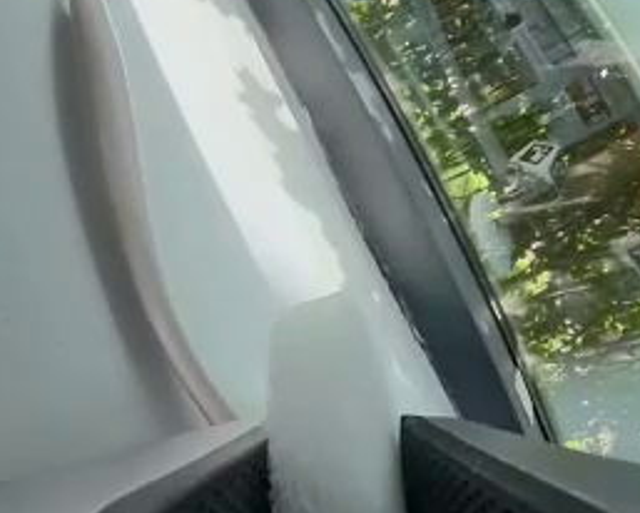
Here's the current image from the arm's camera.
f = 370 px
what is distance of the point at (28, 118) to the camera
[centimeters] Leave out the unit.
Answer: 10.9
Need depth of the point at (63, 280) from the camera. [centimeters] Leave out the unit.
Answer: 10.2
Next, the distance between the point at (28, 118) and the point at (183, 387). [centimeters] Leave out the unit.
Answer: 10.9
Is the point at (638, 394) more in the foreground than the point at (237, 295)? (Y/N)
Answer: N
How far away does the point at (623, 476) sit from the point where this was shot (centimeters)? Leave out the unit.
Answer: 4.9
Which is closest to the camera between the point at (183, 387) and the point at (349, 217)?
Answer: point at (183, 387)
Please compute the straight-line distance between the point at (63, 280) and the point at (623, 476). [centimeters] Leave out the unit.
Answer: 14.2
